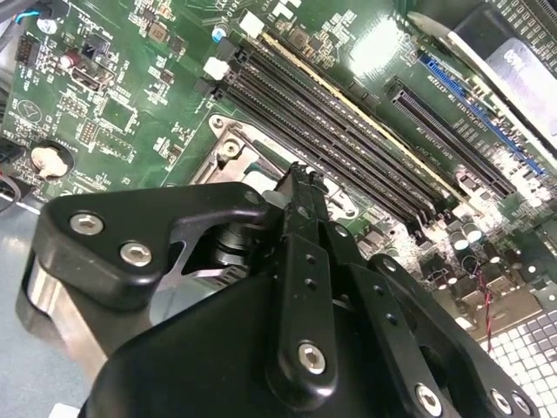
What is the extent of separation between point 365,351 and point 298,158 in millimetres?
127

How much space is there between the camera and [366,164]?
186 millimetres

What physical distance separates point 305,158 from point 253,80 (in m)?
0.050

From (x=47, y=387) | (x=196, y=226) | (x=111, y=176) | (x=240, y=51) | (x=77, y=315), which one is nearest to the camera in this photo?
(x=77, y=315)

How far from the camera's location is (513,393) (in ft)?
0.266

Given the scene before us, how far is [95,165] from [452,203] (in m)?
0.207

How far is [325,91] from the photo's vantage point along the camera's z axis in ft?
0.535

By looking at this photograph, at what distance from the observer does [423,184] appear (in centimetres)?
19.0

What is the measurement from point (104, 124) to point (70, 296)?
0.144 metres

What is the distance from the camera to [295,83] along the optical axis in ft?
0.527

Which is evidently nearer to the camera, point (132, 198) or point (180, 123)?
point (132, 198)

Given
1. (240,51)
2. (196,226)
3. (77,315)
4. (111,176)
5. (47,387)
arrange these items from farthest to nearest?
(111,176)
(47,387)
(240,51)
(196,226)
(77,315)

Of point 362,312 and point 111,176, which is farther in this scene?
point 111,176

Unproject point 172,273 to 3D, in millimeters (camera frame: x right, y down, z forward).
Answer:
(-28, 18, 93)

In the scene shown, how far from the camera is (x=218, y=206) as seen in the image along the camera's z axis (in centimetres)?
9.8

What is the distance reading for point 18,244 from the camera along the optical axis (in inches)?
7.86

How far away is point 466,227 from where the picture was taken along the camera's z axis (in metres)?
0.209

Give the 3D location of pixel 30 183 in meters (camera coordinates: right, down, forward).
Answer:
(-0.154, -0.015, 0.213)

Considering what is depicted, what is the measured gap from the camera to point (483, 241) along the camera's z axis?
217mm

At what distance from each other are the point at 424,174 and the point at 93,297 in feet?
0.563

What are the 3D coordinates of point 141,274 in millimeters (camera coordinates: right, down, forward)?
(-26, 13, 67)

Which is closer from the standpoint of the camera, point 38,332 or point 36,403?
point 38,332
